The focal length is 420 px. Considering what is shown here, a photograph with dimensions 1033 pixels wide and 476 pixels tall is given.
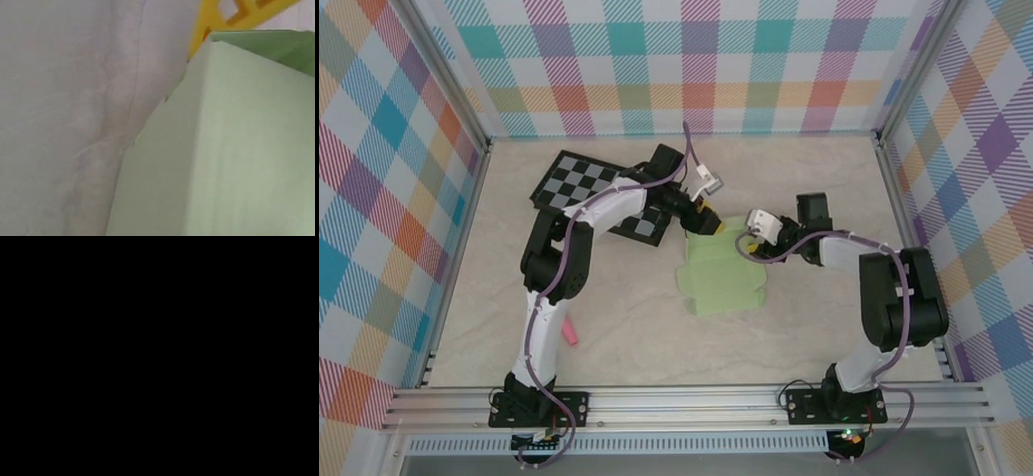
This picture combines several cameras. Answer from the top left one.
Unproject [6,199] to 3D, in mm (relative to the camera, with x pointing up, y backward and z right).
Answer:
(-33, -177, -60)

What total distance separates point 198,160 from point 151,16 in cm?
16.2

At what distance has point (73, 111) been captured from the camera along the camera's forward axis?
20.4cm

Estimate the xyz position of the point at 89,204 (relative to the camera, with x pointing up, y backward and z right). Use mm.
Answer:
(-38, -189, -29)

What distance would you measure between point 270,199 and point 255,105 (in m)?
0.03

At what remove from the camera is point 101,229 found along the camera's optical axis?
0.19 meters

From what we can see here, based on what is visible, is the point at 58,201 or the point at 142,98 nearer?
the point at 58,201

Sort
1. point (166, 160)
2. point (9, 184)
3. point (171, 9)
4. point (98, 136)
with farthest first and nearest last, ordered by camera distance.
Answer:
point (171, 9), point (98, 136), point (9, 184), point (166, 160)

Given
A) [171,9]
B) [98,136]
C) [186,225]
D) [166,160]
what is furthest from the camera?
[171,9]

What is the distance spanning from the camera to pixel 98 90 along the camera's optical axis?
0.698 ft

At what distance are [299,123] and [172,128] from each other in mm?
38

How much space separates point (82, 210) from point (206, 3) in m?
0.10

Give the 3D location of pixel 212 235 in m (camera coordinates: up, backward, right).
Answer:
(-0.027, -0.093, 0.012)

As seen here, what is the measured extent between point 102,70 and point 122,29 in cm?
3.0

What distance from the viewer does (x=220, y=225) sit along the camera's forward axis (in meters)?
0.10

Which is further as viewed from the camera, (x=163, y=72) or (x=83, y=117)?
(x=163, y=72)

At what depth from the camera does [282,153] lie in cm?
10.9

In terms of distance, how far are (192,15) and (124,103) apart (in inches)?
3.12

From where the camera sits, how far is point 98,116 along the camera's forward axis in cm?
20.8

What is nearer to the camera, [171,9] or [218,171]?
[218,171]

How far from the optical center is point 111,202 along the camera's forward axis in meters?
0.19

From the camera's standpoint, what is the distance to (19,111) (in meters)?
0.19

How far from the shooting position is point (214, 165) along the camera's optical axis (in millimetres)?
100
